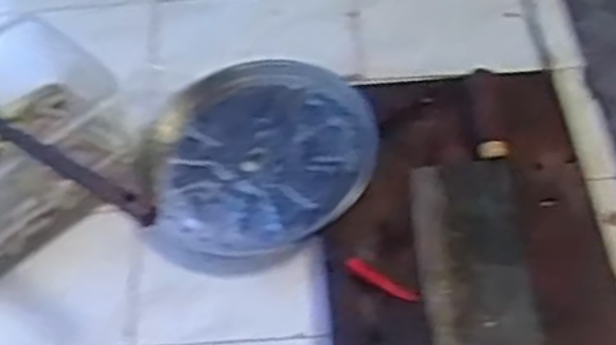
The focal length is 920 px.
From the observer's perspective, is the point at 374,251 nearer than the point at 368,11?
Yes

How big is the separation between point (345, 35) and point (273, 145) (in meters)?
0.183

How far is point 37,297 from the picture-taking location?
0.793m

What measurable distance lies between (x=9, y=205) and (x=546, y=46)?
0.568 m

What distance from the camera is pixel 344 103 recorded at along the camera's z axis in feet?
2.927

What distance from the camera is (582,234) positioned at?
80.1 cm

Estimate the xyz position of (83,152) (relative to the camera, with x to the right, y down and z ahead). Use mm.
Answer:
(-207, -19, 842)

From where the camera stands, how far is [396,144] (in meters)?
0.863

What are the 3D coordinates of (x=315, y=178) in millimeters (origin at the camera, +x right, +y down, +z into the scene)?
(7, 5, 843)

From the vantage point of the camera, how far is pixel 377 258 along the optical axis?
0.774m

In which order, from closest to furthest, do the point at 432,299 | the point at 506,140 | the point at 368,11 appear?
the point at 432,299 → the point at 506,140 → the point at 368,11

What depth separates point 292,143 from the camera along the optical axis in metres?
0.876

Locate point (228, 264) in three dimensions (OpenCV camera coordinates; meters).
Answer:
(-0.070, 0.081, 0.803)

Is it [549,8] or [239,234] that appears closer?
[239,234]

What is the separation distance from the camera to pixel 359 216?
0.801 meters

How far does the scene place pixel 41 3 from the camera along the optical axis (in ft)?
3.412

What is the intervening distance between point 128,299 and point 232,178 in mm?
155

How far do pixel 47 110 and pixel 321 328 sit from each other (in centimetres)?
33.4

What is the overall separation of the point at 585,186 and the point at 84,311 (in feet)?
1.513

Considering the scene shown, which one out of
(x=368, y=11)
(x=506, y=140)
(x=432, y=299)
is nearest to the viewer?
(x=432, y=299)

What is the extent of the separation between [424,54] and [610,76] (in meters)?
1.092

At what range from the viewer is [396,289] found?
0.763 metres

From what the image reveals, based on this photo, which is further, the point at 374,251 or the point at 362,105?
the point at 362,105
